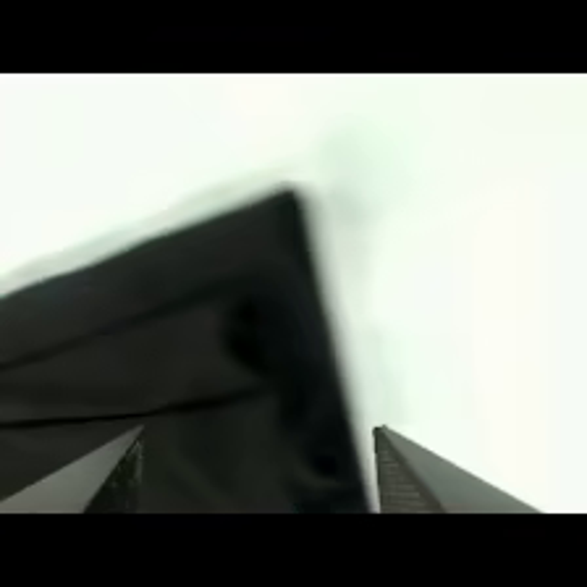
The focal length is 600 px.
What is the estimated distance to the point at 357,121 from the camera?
0.680ft

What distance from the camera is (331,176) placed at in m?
0.220

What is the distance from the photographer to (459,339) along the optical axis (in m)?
0.212

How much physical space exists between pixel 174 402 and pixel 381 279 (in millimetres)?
115

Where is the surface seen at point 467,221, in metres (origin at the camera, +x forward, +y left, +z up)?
(0.195, -0.069, 0.034)

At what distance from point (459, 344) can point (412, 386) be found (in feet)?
0.090

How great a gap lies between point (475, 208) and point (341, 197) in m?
0.049

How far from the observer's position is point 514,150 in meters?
0.180

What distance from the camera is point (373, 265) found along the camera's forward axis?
223 millimetres

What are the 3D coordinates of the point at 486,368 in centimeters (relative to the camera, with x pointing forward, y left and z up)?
(21.0, -8.1, -1.5)

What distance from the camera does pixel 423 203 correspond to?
20.2 centimetres

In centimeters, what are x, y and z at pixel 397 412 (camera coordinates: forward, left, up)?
(23.9, -5.7, -3.5)

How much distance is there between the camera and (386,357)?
233 millimetres

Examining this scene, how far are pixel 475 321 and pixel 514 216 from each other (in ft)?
0.126

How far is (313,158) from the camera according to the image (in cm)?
22.2

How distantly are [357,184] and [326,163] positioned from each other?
0.048 ft

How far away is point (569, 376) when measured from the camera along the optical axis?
193 millimetres

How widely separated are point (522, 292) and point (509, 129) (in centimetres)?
5.0
